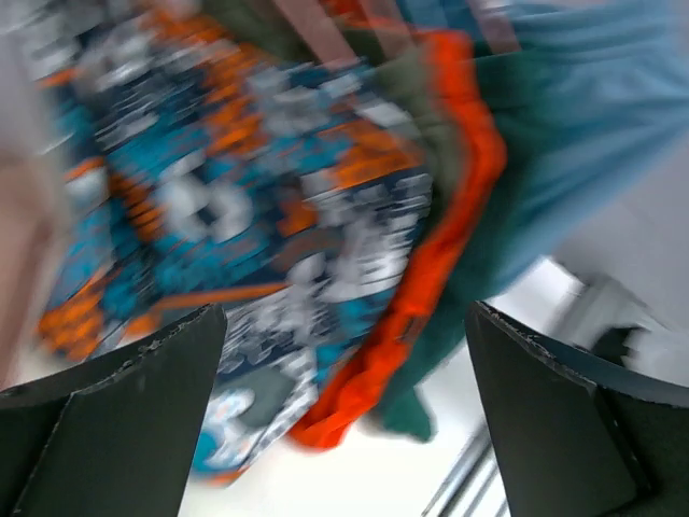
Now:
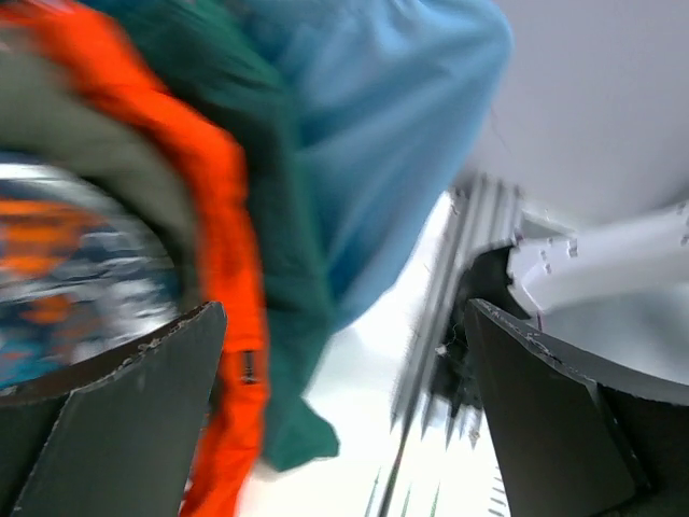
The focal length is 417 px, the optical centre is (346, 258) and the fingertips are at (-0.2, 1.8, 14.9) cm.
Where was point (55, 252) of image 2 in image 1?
[364, 175]
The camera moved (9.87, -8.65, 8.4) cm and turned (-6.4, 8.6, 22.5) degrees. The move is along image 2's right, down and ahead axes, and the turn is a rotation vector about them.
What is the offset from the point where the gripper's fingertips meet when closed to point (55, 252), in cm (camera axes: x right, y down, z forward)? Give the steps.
In image 1: (364, 175)
Lens distortion: small
Corrected for the turn = (364, 175) rotated by (6.4, -8.6, -22.5) degrees = (258, 137)
Disparity in x = 258 - 55 = 203 px
Pixels from centre = 258 - 346 = -88 px
Depth = (focal length × move right - pixels from centre × move ahead) / disparity = (417 × 9.87 - (-88) × 8.4) / 203 = (4115.79 - (-739.2)) / 203 = 4854.99 / 203 = 23.9 cm
Right of the camera ≈ -16.9 cm
Down from the camera ≈ -0.3 cm
Offset = (right, down, depth) - fingertips = (-16.9, -0.3, 23.9) - (-0.2, 1.8, 14.9) = (-16.7, -2.1, 9.0) cm
Between the fingers? no
